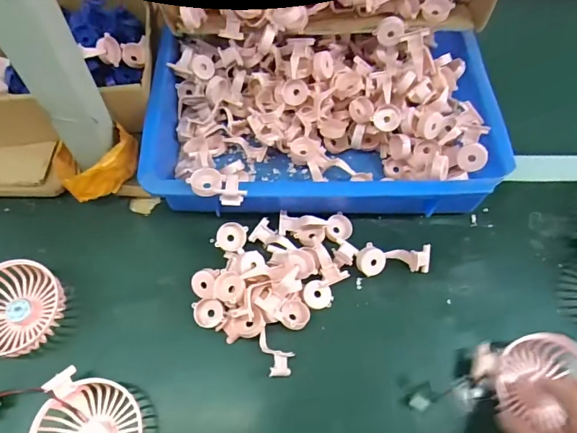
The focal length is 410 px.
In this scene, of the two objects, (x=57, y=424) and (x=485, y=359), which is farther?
(x=485, y=359)

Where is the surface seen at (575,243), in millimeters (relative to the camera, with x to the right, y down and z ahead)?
(307, 29, 457)

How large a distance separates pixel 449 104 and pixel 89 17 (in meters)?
0.429

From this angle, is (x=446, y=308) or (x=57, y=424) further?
(x=446, y=308)

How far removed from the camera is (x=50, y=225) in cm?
44.3

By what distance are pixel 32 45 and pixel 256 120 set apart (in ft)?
0.732

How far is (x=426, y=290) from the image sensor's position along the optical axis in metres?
0.425

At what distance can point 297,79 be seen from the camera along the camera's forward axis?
0.457m

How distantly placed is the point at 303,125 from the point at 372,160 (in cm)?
9.1

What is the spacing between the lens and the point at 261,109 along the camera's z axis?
1.603 feet

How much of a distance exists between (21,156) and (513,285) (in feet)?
1.780

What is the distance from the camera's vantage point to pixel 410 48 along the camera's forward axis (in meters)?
0.451

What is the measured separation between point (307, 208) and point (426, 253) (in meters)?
0.131

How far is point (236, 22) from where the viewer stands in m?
0.447

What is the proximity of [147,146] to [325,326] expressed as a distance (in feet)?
0.830

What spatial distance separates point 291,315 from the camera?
1.311 ft

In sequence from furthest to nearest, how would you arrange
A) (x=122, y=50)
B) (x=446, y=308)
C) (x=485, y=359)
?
(x=122, y=50)
(x=446, y=308)
(x=485, y=359)

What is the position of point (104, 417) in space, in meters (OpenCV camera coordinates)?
(-0.162, 0.178, 0.357)

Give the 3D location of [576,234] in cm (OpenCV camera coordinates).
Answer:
(30.7, 1.9, 45.6)

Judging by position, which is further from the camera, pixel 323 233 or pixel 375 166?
pixel 375 166

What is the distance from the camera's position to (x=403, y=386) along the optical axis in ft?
1.249

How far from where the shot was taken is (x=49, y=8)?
308 millimetres

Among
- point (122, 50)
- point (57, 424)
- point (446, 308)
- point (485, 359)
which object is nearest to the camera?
point (57, 424)
